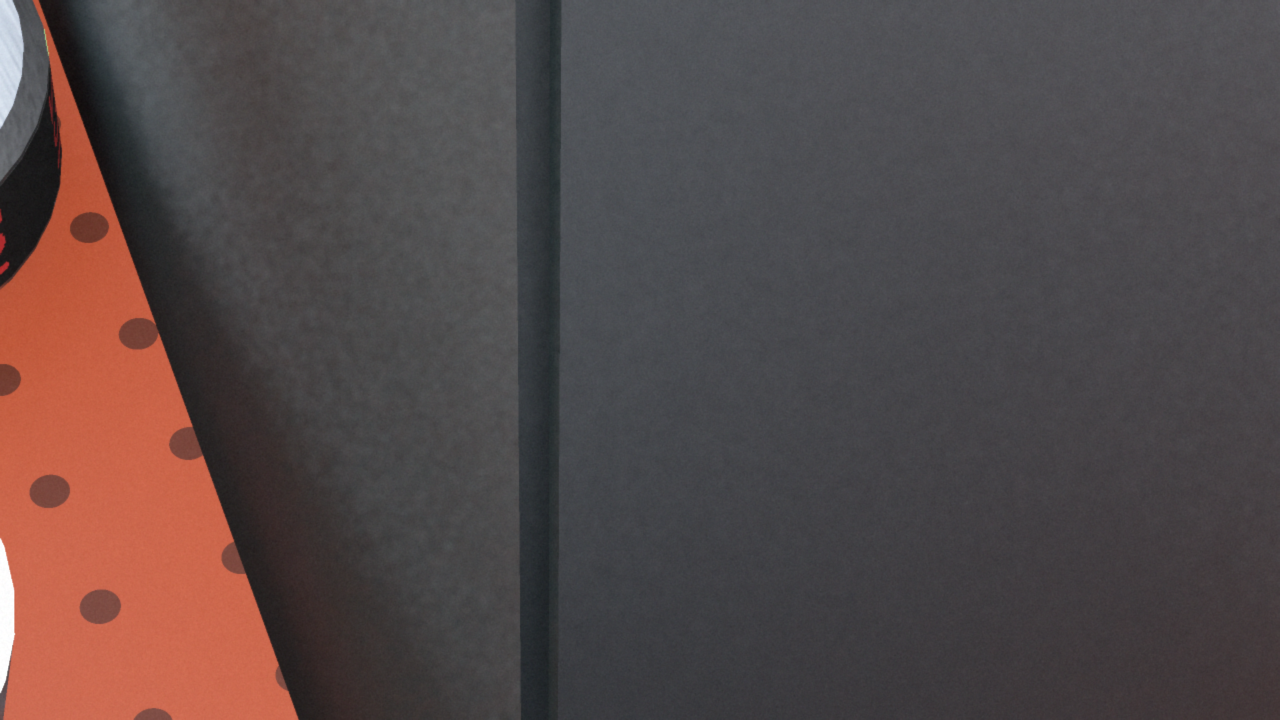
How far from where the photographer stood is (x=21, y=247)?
0.804 meters

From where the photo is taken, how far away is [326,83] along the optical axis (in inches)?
21.95

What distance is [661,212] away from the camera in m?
0.467

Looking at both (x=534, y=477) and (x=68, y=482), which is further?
(x=68, y=482)

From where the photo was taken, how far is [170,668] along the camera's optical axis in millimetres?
765

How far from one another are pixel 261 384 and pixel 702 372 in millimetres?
208

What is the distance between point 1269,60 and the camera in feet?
1.585

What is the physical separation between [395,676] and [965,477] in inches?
5.22

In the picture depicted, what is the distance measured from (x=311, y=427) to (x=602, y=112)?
0.208 meters

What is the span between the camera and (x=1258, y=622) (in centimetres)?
58.3

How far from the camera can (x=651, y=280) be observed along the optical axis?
0.476 m

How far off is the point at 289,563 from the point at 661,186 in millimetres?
263

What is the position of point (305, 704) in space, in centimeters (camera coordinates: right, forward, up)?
(-5.4, 74.4, -5.6)

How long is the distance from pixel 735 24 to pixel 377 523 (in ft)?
0.597

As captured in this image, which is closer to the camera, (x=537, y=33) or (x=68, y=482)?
(x=537, y=33)

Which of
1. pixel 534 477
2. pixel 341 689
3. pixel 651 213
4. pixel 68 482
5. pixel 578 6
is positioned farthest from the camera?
pixel 68 482

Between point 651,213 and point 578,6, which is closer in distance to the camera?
point 578,6

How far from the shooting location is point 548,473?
1.656 ft

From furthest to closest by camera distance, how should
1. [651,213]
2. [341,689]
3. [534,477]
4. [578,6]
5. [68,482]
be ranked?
[68,482]
[341,689]
[534,477]
[651,213]
[578,6]

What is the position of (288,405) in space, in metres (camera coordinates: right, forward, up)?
(-0.051, 0.668, -0.007)

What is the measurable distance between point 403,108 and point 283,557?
220 mm

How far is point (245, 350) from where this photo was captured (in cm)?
69.8

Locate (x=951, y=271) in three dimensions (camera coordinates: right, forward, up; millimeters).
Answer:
(34, 494, 10)
